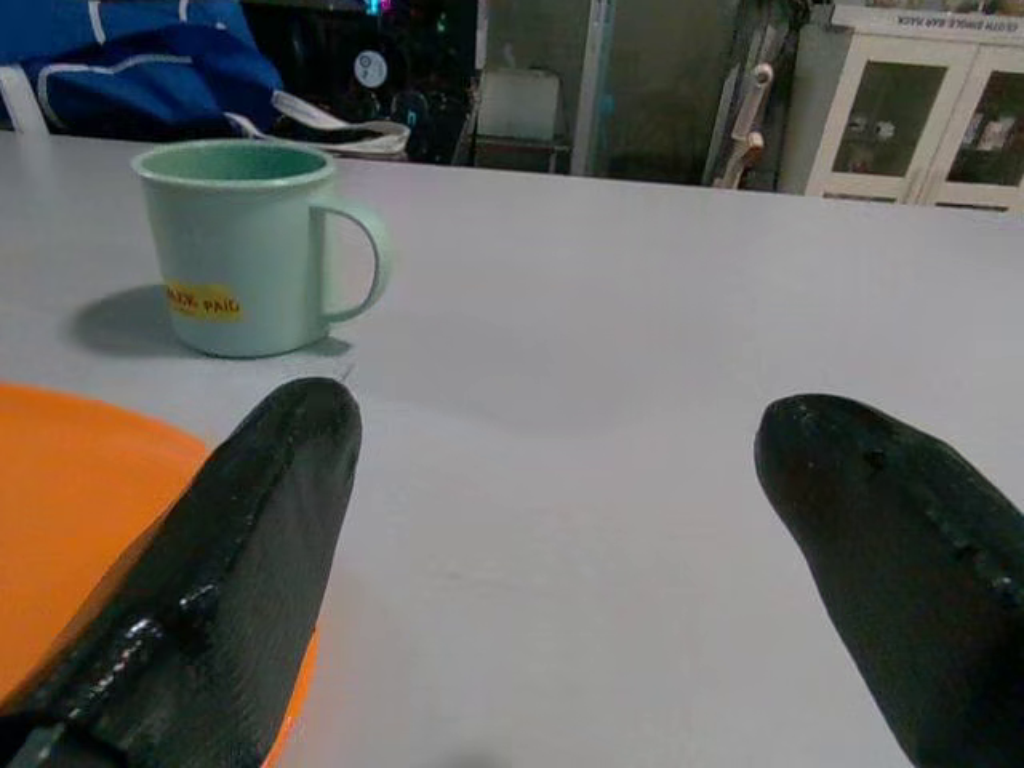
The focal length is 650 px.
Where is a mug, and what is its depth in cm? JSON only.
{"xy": [236, 207], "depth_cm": 25.2}
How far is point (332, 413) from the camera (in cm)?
8.9
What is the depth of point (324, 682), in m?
0.159
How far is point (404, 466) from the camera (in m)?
0.234
